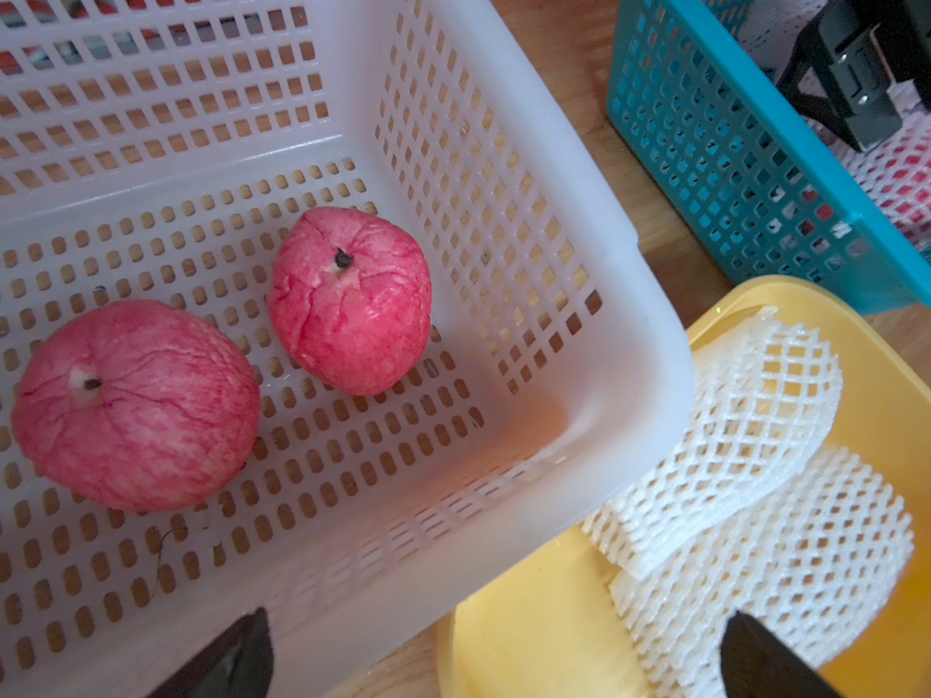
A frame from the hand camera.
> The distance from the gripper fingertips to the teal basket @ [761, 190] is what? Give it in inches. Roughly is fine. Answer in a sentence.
The distance from the fingertips to the teal basket @ [761, 190] is 10 in.
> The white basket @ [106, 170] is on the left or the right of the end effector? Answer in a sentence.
Relative to the end effector, the white basket @ [106, 170] falls on the left.
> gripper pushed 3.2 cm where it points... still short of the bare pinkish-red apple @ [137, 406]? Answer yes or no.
Yes
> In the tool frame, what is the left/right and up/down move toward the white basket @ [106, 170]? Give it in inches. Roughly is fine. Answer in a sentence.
To line the gripper up with the white basket @ [106, 170] in its own frame, it should move 7 in left and 3 in up.
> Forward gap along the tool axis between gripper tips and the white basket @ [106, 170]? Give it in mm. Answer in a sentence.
Along the tool axis, the white basket @ [106, 170] sits beyond the tool tip by 177 mm.
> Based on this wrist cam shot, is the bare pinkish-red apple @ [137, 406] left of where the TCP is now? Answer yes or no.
Yes
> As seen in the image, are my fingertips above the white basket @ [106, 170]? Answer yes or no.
No.
